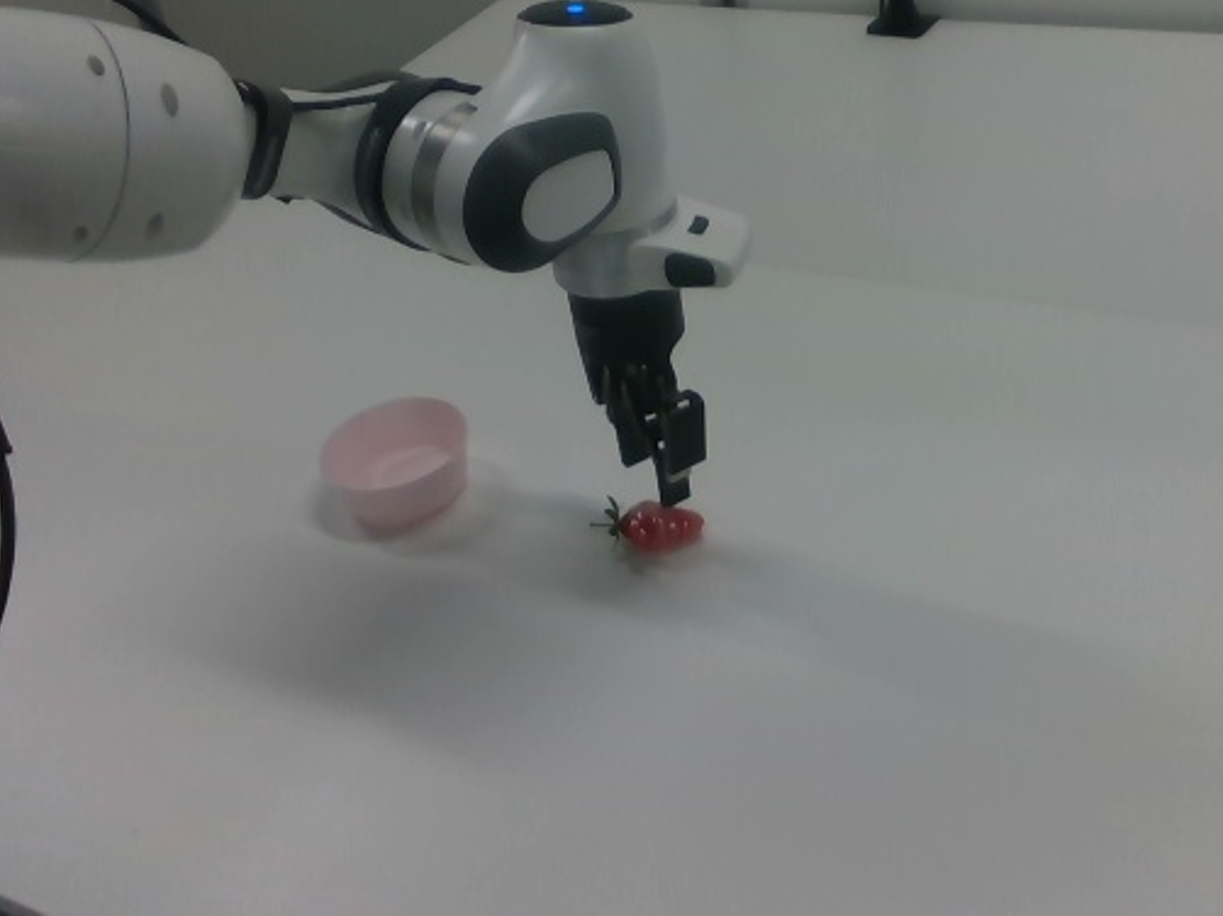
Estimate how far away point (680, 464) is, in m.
0.992
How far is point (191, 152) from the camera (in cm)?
65.7
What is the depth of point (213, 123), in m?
0.667
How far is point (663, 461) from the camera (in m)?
1.006
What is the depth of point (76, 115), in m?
0.616
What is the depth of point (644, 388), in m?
0.984
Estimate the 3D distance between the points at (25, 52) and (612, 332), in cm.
43.1
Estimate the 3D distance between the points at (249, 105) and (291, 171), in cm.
5.1
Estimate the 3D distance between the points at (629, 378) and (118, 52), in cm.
43.9
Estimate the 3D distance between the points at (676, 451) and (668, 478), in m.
0.046
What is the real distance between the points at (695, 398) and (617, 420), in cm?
11.9
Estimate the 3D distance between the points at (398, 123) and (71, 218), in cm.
25.6
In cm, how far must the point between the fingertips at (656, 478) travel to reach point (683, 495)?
4.3
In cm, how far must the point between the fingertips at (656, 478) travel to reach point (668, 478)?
4.7
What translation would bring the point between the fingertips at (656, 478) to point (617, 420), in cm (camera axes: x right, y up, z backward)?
-2.8, 4.2, -0.4
